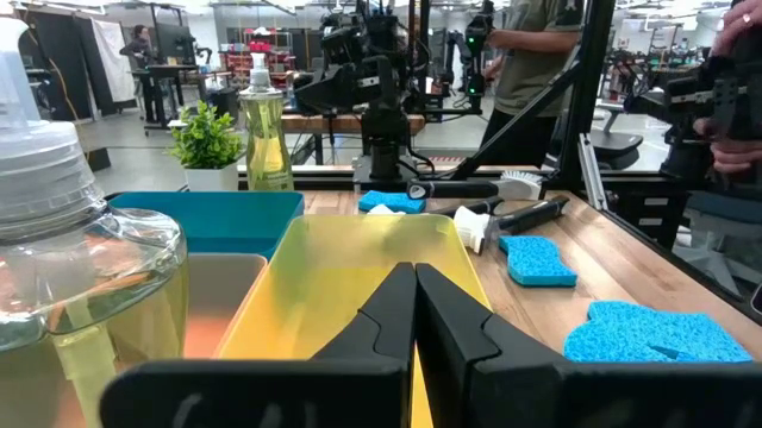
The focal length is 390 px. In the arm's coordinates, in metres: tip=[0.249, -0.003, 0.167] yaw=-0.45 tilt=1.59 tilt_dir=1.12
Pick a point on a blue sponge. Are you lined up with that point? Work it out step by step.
Blue sponge: pixel (631, 333)
Going straight down, the gripper lands: below the picture
Error right in the picture ~ 0.217 m
Error up in the picture ~ 0.203 m
Picture right, in the arm's axes = (cos(yaw), sin(yaw)) = (cos(-0.45), sin(-0.45)) = (0.900, -0.435)
Picture up, in the arm's axes = (-sin(yaw), cos(yaw)) = (0.435, 0.900)
Move = error right * picture right + error up * picture up = 0.217 * (0.900, -0.435) + 0.203 * (0.435, 0.900) = (0.284, 0.088) m
Target = tip + move = (0.249, -0.003) + (0.284, 0.088) = (0.533, 0.085) m
Length of the move = sqrt(0.284**2 + 0.088**2) = 0.297 m
Lined up (within 0.02 m)? 0.297 >= 0.02, so no
